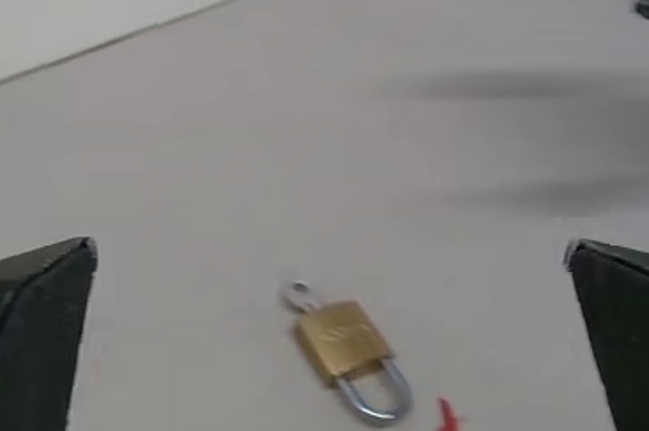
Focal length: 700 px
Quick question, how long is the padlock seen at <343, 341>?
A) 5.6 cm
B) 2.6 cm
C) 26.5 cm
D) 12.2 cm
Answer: A
